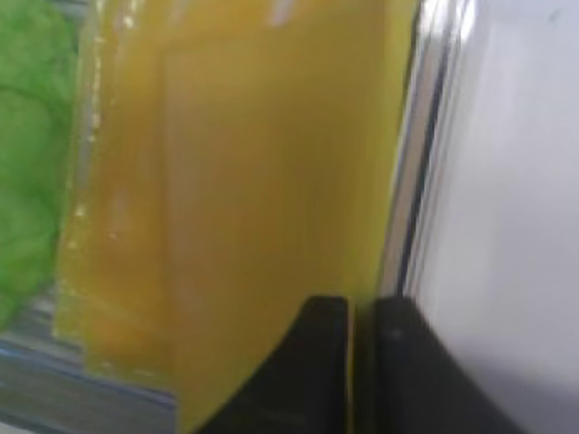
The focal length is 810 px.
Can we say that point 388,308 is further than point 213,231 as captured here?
No

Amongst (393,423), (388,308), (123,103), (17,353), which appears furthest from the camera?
(17,353)

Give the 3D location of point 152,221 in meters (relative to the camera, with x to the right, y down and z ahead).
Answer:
(-0.029, 0.001, 0.177)

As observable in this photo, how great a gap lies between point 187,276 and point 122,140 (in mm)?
34

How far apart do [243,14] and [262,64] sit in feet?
0.043

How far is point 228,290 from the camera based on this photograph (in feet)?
0.535

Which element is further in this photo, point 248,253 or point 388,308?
point 248,253

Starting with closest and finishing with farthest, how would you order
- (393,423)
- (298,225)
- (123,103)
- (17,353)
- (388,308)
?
1. (393,423)
2. (388,308)
3. (298,225)
4. (123,103)
5. (17,353)

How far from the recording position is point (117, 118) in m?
0.181

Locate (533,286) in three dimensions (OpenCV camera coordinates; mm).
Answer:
(57, 16, 185)

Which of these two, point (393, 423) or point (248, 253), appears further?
point (248, 253)

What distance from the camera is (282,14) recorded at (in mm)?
162

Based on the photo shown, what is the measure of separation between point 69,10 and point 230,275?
7.9 centimetres

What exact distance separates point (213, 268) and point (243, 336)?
0.049 ft

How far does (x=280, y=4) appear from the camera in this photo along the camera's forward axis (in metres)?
0.162

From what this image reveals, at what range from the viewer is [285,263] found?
156mm

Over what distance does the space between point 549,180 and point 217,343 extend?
83mm

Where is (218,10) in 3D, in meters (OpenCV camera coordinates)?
(-0.015, -0.043, 0.169)

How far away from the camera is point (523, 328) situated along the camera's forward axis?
0.614ft

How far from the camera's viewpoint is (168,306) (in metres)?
0.176

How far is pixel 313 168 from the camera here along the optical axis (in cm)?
15.3

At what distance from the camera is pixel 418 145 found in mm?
188
